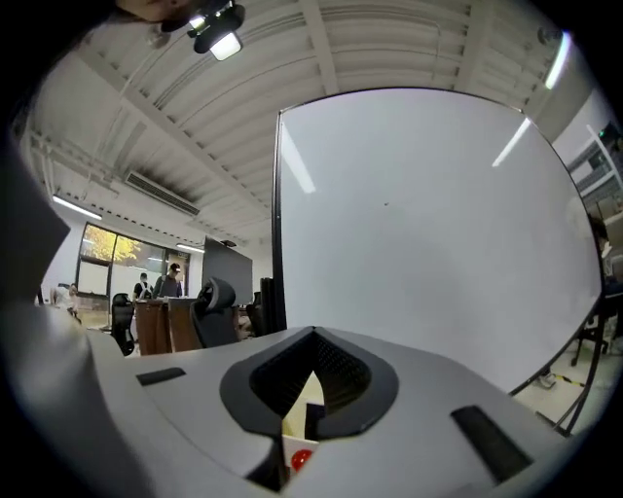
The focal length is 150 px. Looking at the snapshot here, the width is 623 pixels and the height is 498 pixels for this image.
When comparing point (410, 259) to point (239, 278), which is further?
point (239, 278)

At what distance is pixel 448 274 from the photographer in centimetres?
18.0

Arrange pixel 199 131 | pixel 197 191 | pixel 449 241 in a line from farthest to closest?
1. pixel 197 191
2. pixel 199 131
3. pixel 449 241

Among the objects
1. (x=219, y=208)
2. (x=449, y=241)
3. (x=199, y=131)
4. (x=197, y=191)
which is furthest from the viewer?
(x=219, y=208)

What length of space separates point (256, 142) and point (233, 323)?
189.2 cm

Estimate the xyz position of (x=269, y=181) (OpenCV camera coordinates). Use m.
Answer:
(-0.673, -1.024, 2.123)

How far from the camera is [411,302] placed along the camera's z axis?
189 mm

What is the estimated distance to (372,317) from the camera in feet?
0.656

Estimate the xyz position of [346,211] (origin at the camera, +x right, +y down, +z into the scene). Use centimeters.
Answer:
(6.0, -6.4, 25.5)

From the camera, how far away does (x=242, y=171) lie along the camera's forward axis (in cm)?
185.7

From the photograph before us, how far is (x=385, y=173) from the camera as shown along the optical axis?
0.829 feet

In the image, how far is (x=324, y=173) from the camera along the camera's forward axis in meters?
0.290

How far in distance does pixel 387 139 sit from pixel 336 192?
7.57 inches

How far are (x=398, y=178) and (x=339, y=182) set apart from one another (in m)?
0.116

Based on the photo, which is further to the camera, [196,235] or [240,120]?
[196,235]

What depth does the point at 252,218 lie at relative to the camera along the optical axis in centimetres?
285.8

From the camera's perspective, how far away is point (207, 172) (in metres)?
1.589

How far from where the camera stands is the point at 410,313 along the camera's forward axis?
0.608 feet

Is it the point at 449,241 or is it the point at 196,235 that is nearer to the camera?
the point at 449,241

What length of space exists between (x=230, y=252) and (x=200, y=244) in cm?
227.6

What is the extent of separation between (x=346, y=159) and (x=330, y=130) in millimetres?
123

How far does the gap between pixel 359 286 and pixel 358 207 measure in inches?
5.34

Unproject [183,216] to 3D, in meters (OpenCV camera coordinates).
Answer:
(-2.161, -0.517, 1.972)
